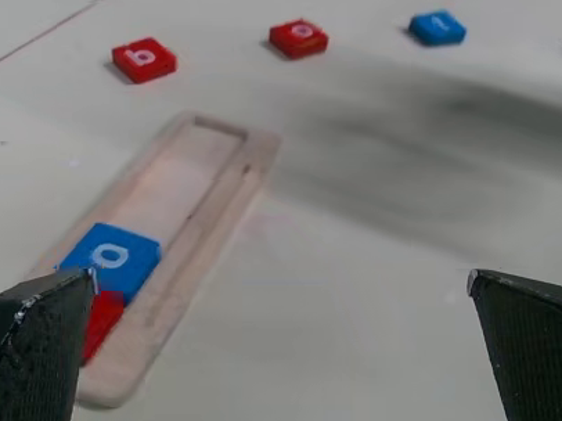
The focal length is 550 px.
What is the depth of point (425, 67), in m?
0.386
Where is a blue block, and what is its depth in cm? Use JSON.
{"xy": [438, 27], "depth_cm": 41.0}
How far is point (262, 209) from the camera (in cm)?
26.6
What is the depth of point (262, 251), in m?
0.246
